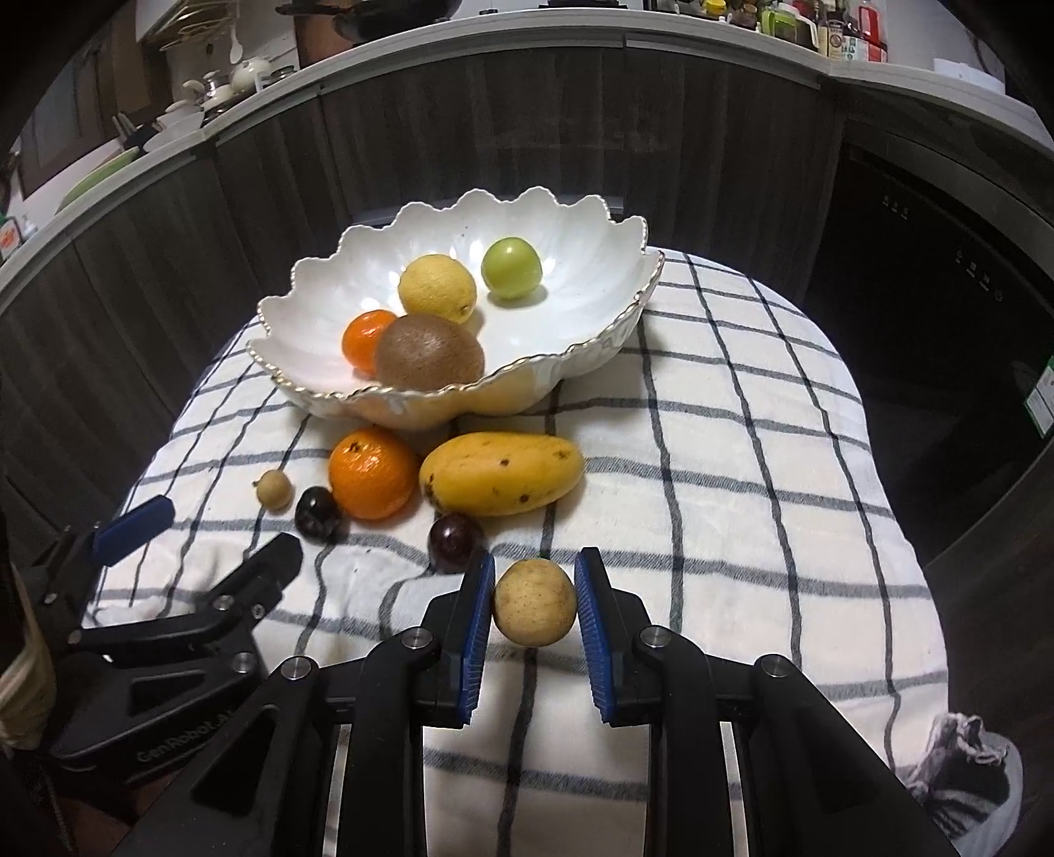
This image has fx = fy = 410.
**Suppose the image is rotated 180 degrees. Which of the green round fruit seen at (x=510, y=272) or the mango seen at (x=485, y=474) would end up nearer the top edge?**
The mango.

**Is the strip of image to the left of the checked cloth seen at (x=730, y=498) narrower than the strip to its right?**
No.

